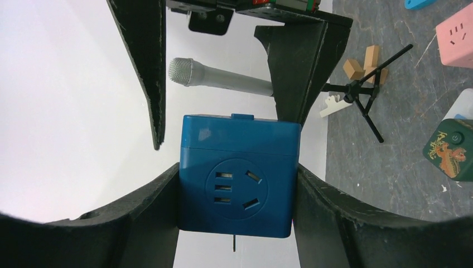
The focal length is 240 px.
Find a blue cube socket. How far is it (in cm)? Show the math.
Position in the image: (240, 149)
Edges: (233, 234), (242, 114)
Size in pixels = sqrt((242 - 233)**2 + (234 - 114)**2) = 120 px
Real size ~ 5.8 cm
Depth = focal length * real size / size in pixels = 240 * 5.8 / 120 = 11.6 cm
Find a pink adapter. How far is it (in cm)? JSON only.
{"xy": [454, 30], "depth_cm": 30.3}
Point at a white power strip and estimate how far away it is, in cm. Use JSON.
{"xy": [460, 111], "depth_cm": 31.7}
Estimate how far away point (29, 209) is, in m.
0.628
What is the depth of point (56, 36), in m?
0.631
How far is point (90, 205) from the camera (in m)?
0.646
